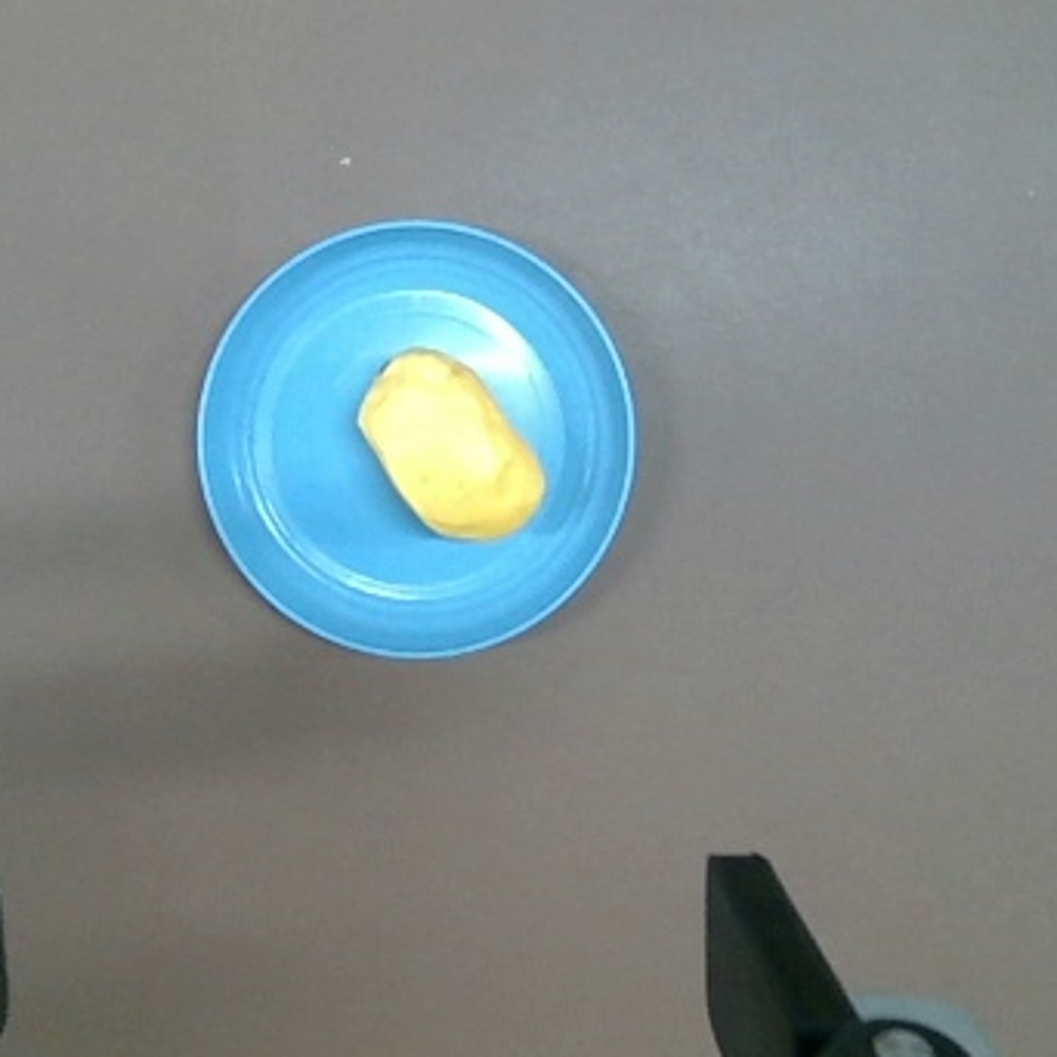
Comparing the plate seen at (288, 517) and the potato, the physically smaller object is the potato.
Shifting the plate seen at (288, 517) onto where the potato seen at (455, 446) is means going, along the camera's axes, 3.0 in to the right, 1.3 in up and 2.1 in back.
